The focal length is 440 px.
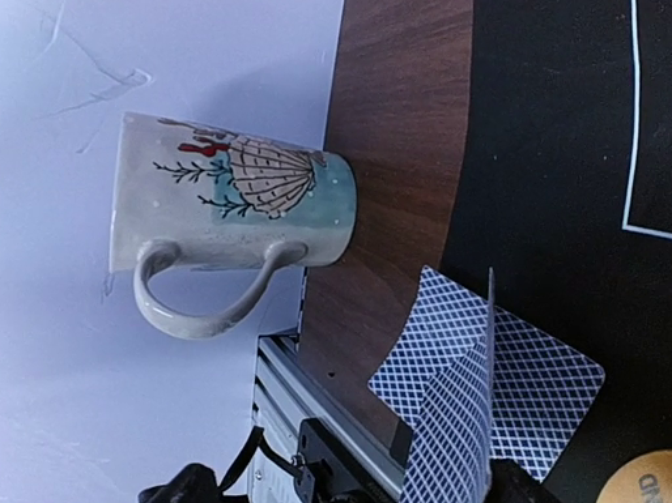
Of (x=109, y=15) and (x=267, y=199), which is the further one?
(x=109, y=15)

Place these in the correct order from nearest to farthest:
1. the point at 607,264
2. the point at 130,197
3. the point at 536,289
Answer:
the point at 607,264 → the point at 536,289 → the point at 130,197

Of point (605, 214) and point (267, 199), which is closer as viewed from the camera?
point (605, 214)

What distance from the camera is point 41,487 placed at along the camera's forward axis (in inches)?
12.90

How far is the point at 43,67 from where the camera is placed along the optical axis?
0.882ft

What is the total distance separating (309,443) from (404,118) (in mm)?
217

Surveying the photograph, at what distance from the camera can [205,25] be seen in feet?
1.034

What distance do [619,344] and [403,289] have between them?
0.118 m

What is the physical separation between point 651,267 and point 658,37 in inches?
2.82

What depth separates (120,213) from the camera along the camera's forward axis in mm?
194

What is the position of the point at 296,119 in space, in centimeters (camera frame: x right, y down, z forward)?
(-3.3, -10.9, 35.6)

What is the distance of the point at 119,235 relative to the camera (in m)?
0.198

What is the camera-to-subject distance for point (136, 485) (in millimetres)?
376

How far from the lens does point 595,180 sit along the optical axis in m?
0.126

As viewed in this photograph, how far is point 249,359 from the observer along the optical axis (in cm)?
40.5

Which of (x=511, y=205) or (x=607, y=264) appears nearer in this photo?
(x=607, y=264)

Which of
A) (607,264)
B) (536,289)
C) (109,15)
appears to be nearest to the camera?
(607,264)

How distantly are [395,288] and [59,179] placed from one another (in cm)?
26.6

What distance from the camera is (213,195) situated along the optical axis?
21.6 centimetres

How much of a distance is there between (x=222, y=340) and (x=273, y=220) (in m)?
0.195

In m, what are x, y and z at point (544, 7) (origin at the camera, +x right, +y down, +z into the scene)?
(0.078, -0.092, 0.137)

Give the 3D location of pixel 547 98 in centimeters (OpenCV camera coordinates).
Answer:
(7.6, -5.5, 14.1)

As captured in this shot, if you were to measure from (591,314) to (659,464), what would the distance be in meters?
0.054
